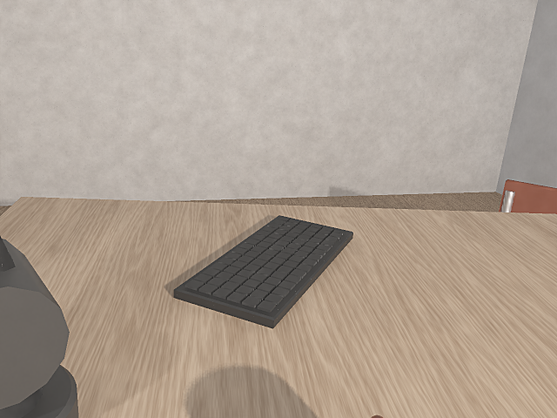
The distance between the lens and point (184, 203) is ninety-four centimetres.
The estimated distance from the keyboard at (266, 271) to point (63, 412) is thirty-two centimetres.
From the look of it, the keyboard at (266, 271) is sixty-seven centimetres from the camera.
Along the camera's viewing axis, point (264, 262) is seventy centimetres out.
The vector from point (184, 203) to point (387, 353) has a length of fifty-one centimetres.
Taking depth into account, point (295, 240) and point (43, 290) are forty-five centimetres apart.
Of point (231, 288) and point (63, 412), the one with the larger depth is point (231, 288).
